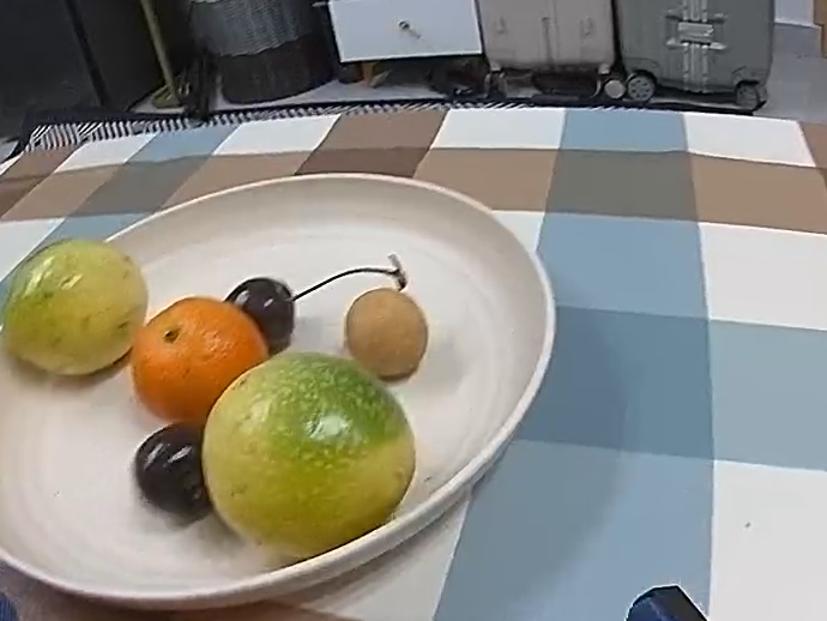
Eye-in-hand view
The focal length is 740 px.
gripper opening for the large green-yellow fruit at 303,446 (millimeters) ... 49
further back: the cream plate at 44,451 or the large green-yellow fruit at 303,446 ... cream plate
